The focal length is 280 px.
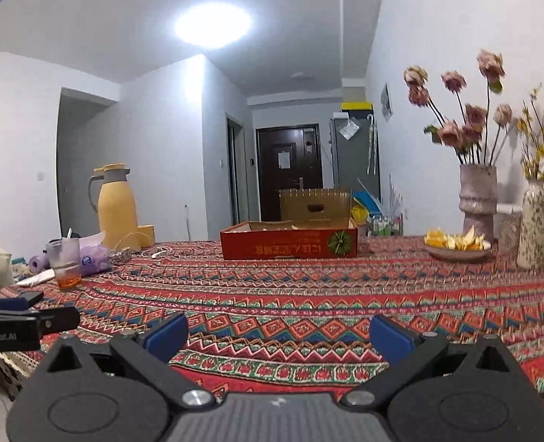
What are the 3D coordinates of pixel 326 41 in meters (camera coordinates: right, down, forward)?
(0.635, -2.238, 2.864)

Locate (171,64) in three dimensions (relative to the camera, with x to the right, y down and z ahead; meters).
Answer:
(-1.308, -2.074, 3.063)

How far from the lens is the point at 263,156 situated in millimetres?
5257

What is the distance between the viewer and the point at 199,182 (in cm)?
314.9

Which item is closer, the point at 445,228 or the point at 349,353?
the point at 349,353

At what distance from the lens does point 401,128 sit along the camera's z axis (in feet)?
6.407

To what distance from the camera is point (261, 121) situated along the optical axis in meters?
5.163

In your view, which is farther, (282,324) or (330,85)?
(330,85)

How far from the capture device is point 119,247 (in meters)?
0.815

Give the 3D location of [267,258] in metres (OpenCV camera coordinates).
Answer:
(-0.010, 0.091, 0.664)

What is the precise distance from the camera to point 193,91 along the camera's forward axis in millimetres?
3047

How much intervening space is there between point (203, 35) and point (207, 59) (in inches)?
24.05

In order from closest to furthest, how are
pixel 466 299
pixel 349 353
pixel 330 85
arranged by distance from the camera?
pixel 349 353 < pixel 466 299 < pixel 330 85

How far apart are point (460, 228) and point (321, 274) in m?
0.898

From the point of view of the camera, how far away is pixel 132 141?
128.92 inches

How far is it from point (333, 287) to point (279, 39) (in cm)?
334.1

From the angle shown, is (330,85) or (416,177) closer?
(416,177)

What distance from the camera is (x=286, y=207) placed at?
1.551 m

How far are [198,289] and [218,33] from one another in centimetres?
308.1

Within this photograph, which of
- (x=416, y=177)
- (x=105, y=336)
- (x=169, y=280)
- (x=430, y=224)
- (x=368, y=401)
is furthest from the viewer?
(x=416, y=177)

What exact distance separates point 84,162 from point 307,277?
4.318 meters

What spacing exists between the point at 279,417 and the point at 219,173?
145.59 inches

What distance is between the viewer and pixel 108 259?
0.640 m
